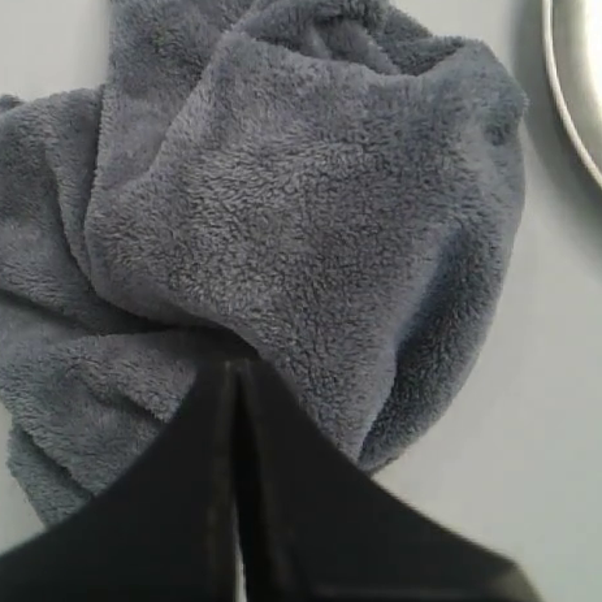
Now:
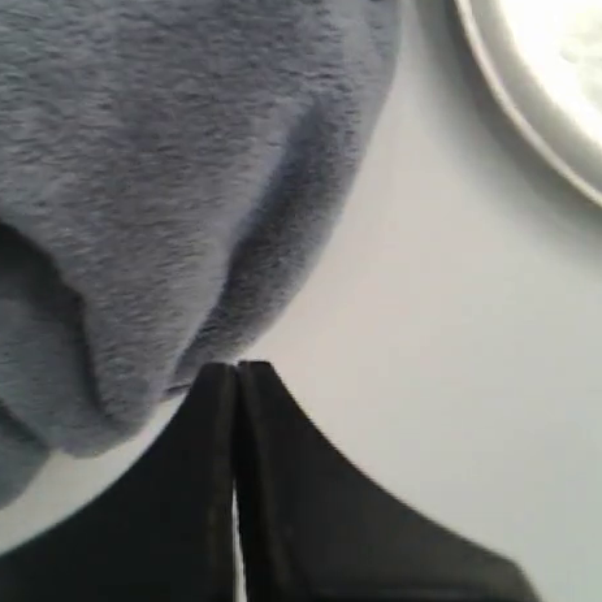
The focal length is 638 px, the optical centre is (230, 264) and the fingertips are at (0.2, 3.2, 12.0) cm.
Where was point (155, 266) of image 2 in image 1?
[345, 356]
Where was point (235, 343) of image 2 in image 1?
[409, 432]
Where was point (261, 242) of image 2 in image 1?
[424, 342]
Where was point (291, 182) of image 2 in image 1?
[445, 290]
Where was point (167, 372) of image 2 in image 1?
[357, 448]
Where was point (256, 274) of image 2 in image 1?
[422, 370]
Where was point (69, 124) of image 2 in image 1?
[272, 252]
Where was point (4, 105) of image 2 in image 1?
[224, 242]
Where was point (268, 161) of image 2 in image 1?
[426, 273]
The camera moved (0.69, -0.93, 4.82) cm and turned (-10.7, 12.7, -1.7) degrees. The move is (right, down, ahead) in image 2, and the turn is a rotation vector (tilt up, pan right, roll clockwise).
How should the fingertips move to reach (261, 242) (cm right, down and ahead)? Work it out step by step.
Same point in image 1: (424, 342)
Lens distortion: small, but there's too little parallax to triangulate reliably
Depth by eye ≈ 20.1 cm
Right of the camera = (x - centre x) * depth / focal length = (261 - 230) * 20.1 / 638 = 1.0 cm
Down from the camera = (y - centre y) * depth / focal length = (242 - 264) * 20.1 / 638 = -0.7 cm
Offset = (right, down, depth) - fingertips = (1.0, -0.7, 20.1) - (0.2, 3.2, 12.0) = (0.8, -3.9, 8.1) cm
Between the fingers? no
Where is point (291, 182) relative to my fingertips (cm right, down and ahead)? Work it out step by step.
Same point in image 1: (445, 290)
Lens distortion: small
Corrected for the turn = (445, 290) rotated by (10.7, -12.7, 1.7) degrees = (298, 175)
Disparity in x = 298 - 291 = 7 px, too small to triangulate
Depth by eye ≈ 18.7 cm
Right of the camera = (x - centre x) * depth / focal length = (291 - 230) * 18.7 / 638 = 1.8 cm
Down from the camera = (y - centre y) * depth / focal length = (182 - 264) * 18.7 / 638 = -2.4 cm
Offset = (right, down, depth) - fingertips = (1.8, -2.4, 18.7) - (0.2, 3.2, 12.0) = (1.6, -5.6, 6.7) cm
Between the fingers? no
